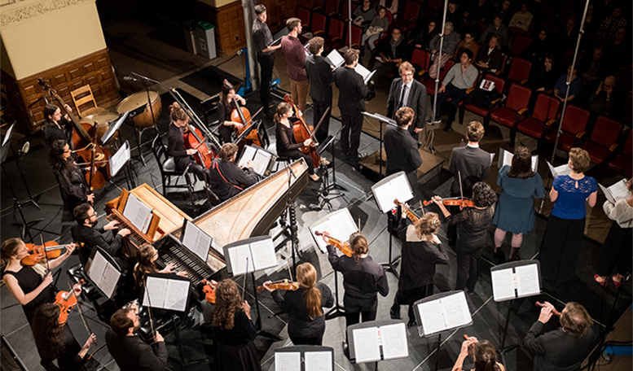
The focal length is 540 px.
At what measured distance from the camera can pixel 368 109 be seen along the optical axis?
853cm

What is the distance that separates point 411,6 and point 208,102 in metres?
4.60

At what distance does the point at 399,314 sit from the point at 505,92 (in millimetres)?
4346

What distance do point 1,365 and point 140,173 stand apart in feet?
9.83

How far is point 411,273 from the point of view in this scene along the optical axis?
4.73m

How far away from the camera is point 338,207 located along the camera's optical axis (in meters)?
6.62

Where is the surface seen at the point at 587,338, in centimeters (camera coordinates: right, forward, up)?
(198, 391, -112)

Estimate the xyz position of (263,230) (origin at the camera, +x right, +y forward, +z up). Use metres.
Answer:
(-0.54, 5.45, -0.46)

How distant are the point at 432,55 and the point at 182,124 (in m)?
4.20

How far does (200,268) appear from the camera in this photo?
15.9 ft

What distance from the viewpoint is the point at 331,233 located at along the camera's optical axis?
481 centimetres

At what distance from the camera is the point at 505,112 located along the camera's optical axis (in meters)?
7.45

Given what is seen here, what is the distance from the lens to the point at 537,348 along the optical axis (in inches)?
161

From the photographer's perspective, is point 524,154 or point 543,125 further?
point 543,125

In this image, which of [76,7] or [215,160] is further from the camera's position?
[76,7]

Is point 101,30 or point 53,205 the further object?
point 101,30

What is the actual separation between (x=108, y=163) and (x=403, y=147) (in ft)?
11.2

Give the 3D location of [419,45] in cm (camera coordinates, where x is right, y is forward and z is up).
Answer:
(169, 877, 230)

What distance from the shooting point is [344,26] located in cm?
945

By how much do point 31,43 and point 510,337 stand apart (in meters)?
7.44

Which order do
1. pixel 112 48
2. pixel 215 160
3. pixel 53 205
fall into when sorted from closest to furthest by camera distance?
pixel 215 160 < pixel 53 205 < pixel 112 48

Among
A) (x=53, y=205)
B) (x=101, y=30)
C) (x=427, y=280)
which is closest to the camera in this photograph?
(x=427, y=280)

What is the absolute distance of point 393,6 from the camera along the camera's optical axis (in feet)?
32.7
